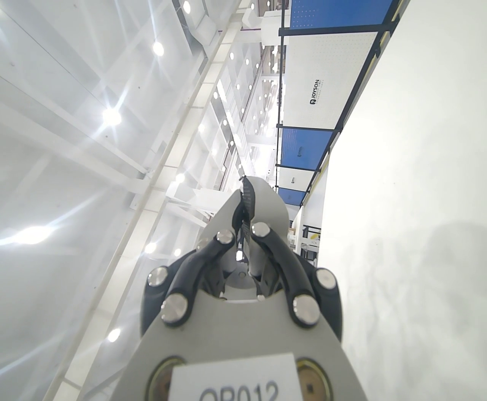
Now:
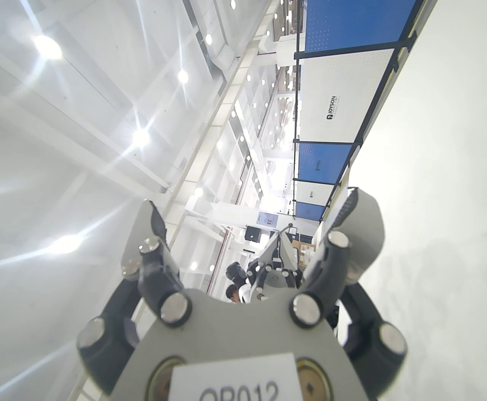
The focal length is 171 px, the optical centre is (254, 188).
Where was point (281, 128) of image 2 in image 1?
[265, 113]
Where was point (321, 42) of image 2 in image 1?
[307, 18]
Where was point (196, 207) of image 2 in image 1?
[178, 194]
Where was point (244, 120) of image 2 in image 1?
[227, 102]
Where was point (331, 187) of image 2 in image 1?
[311, 173]
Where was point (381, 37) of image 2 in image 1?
[366, 18]
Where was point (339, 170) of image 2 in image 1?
[320, 156]
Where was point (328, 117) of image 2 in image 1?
[311, 101]
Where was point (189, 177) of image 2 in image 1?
[169, 162]
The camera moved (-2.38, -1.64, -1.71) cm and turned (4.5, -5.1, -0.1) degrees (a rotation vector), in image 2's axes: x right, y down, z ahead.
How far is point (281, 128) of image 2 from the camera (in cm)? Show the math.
In image 1: (265, 113)
Lens distortion: small
Corrected for the turn = (265, 113) rotated by (-4.5, 5.1, 0.1) degrees = (280, 128)
Disparity in x = 280 - 281 = -1 px, too small to triangulate
Depth ≈ 622.3 cm
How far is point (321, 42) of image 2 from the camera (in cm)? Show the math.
In image 1: (307, 18)
Lens distortion: small
Corrected for the turn = (307, 18) rotated by (-4.5, 5.1, 0.1) degrees = (320, 38)
Disparity in y = 38 - 42 = -4 px, too small to triangulate
Depth ≈ 186.6 cm
